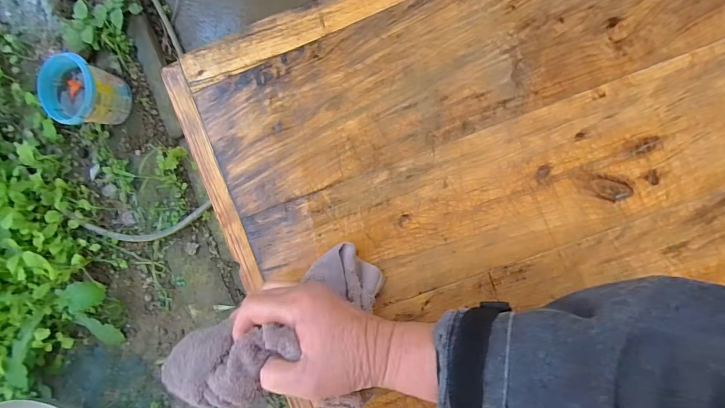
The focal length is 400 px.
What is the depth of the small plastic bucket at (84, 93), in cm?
85.6
